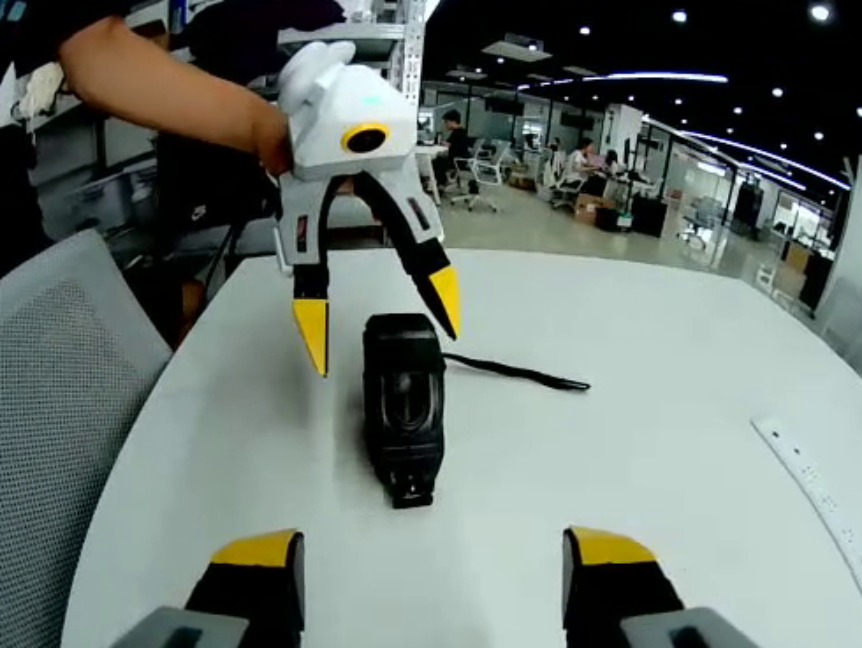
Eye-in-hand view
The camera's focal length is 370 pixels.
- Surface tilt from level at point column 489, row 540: 0°
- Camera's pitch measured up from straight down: 60°
